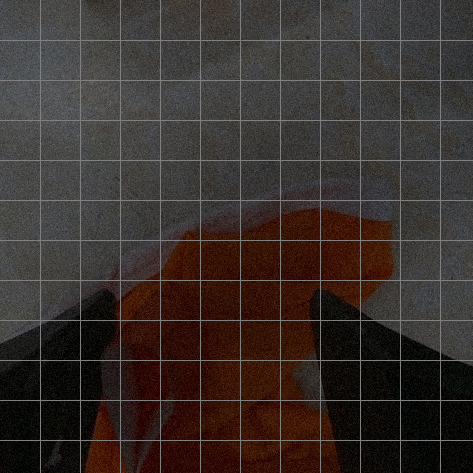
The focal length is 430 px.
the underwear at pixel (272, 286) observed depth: 17.5 centimetres
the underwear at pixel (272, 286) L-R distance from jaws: 2.3 centimetres to the right
